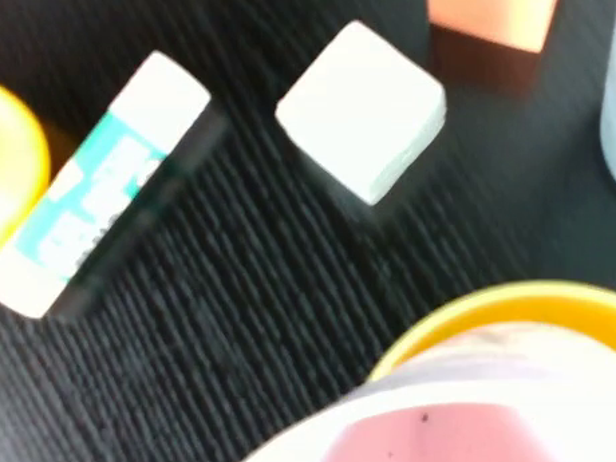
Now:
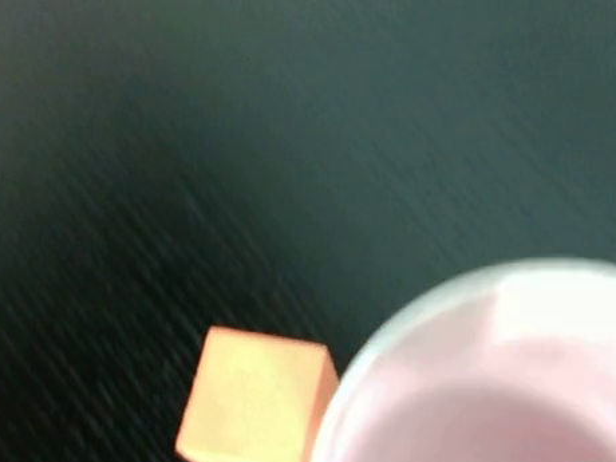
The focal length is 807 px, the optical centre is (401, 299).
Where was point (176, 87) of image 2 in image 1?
out of view
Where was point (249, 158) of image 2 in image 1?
out of view
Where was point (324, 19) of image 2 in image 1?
out of view
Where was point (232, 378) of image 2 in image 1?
out of view
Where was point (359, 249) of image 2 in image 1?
out of view
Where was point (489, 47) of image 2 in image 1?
out of view
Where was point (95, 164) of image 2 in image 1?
out of view
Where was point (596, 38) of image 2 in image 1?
out of view
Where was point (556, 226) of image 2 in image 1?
out of view
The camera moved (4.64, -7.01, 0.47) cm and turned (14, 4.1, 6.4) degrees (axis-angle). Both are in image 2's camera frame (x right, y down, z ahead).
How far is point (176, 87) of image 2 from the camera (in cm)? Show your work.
Match in image 1: out of view, so can't triangulate
Depth by eye ≈ 32.3 cm
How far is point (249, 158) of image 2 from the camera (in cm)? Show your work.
Match in image 1: out of view, so can't triangulate
Depth by eye ≈ 31.1 cm
